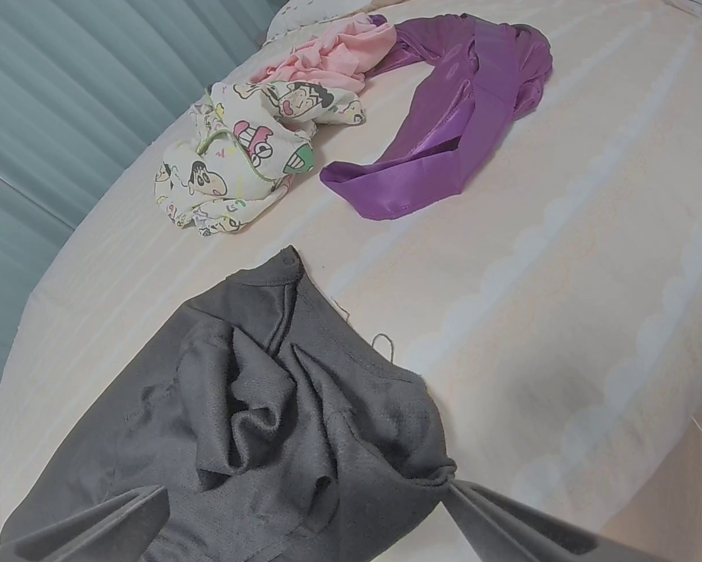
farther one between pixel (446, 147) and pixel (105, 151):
pixel (105, 151)
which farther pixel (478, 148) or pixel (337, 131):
pixel (337, 131)
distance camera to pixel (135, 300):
30.1 cm
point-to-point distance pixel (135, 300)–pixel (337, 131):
30.1 cm
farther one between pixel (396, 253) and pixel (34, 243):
pixel (34, 243)
